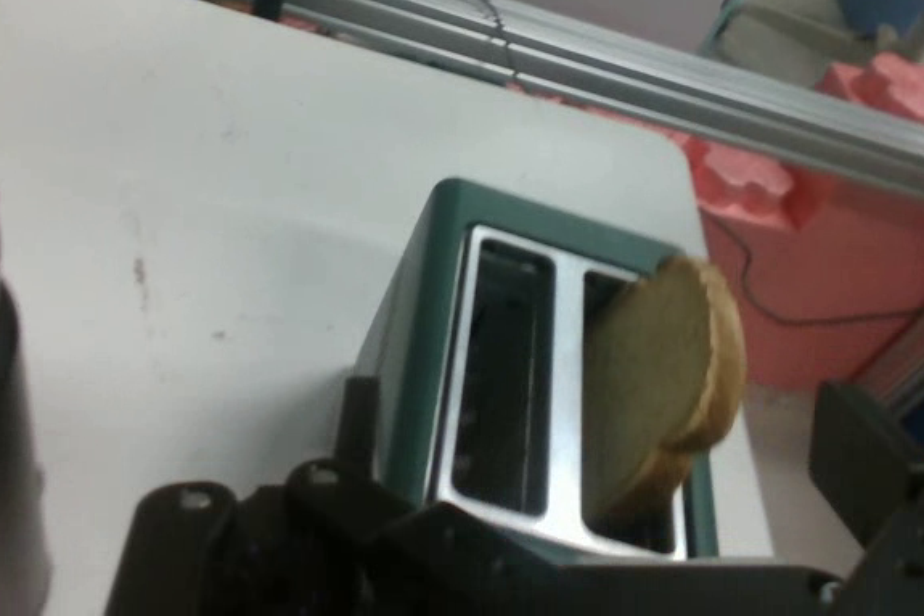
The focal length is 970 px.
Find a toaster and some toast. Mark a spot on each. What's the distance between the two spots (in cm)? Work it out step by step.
Toaster: pixel (415, 341), depth ≈ 37.6 cm
Toast: pixel (666, 383), depth ≈ 36.2 cm
Gap across the image ≈ 9.4 cm
Depth gap = 37.6 - 36.2 = 1.4 cm
Straight-line distance = √(gap across the image² + depth gap²) = √(9.4² + 1.4²) = 9.5 cm
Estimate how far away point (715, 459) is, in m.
0.585
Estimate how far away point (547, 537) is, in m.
0.326
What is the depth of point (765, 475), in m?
1.327
